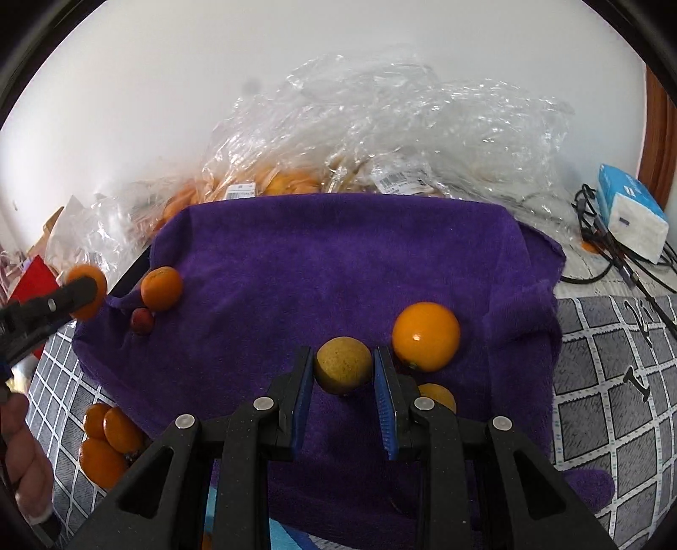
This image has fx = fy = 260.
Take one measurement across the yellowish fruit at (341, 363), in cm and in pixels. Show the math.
Physical span ≈ 2.5 cm
Opposite edges: (330, 340), (355, 389)
Span in the image = √((355 − 330)² + (389 − 340)²) = 55 px
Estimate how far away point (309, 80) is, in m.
0.24
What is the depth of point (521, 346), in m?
0.10
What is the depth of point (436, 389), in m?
0.10
